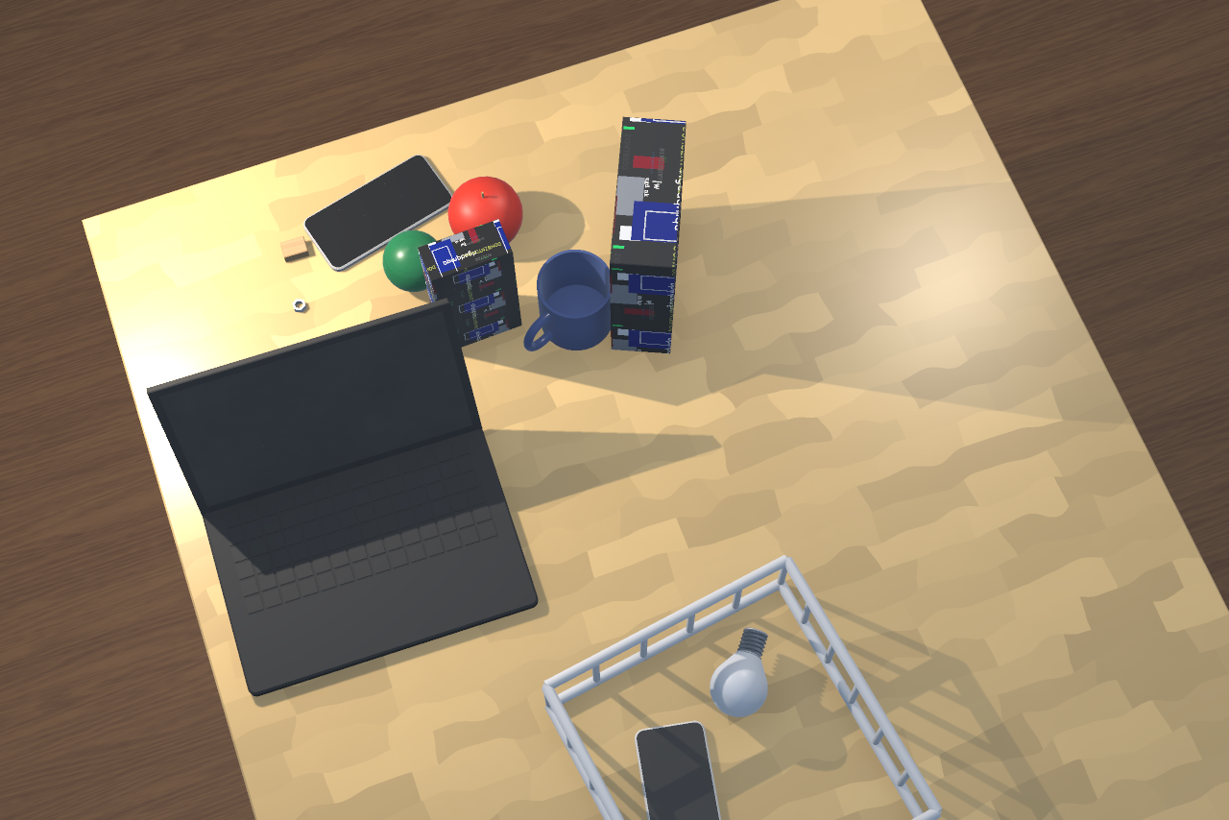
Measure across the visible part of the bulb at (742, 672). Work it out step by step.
Real span ≈ 4.8 cm
Edge pixels: (714, 672), (763, 672)
Span in the image = 763 - 714 = 49 px
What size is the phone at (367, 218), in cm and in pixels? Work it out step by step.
Real span ≈ 15.7 cm
Edge pixels: (318, 248), (439, 176)
Span in the image = √((439 - 318)² + (248 - 176)²) = 141 px
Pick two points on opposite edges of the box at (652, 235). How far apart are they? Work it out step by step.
Real span ≈ 6.4 cm
Edge pixels: (613, 232), (678, 237)
Span in the image = √((678 - 613)² + (237 - 232)²) = 65 px
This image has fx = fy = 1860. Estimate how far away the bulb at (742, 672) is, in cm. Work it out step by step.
Distance from the camera = focal length · real span / span in the image = 1860 · 4.8 / 49 = 182.2 cm
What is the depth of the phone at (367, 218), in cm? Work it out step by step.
Distance from the camera = focal length · real span / span in the image = 1860 · 15.7 / 141 = 207.1 cm
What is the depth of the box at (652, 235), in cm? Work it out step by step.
Distance from the camera = focal length · real span / span in the image = 1860 · 6.4 / 65 = 183.1 cm
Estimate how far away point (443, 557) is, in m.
1.90
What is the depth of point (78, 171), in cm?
299.8
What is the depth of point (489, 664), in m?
1.87
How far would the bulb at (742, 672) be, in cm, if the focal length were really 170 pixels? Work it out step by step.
Distance from the camera = focal length · real span / span in the image = 170 · 4.8 / 49 = 16.7 cm
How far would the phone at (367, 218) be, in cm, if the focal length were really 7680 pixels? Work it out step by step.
Distance from the camera = focal length · real span / span in the image = 7680 · 15.7 / 141 = 855.1 cm
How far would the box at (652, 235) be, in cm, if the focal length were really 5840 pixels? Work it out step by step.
Distance from the camera = focal length · real span / span in the image = 5840 · 6.4 / 65 = 575.0 cm
